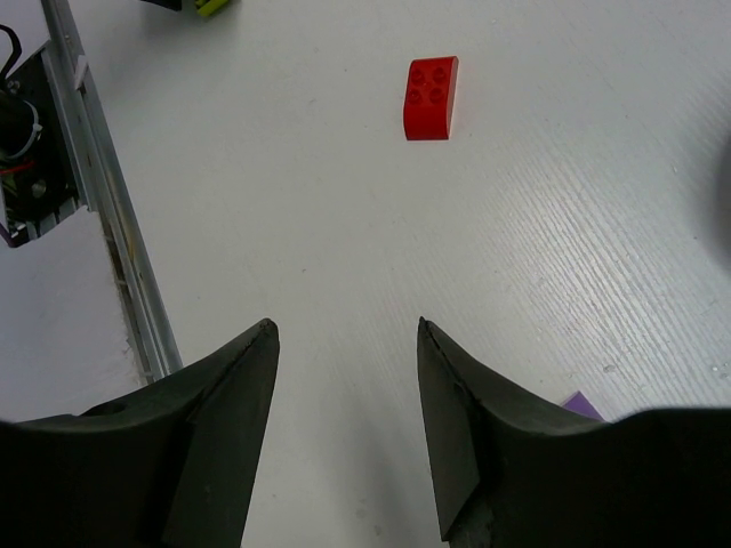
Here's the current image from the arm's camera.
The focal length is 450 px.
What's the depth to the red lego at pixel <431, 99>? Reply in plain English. Depth: 12.4 inches.
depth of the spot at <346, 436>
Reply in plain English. 12.4 inches from the camera.
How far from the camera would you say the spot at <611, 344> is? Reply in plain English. About 10.5 inches from the camera.
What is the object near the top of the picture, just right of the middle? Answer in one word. Brick
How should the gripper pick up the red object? Line the fingers up with two opposite sides of it, close them gently until they hold it firmly, and lift it straight up.
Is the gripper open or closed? The gripper is open, with a clear gap between its two fingers.
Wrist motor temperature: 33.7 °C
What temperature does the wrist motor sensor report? The wrist motor sensor reports 33.7 °C.
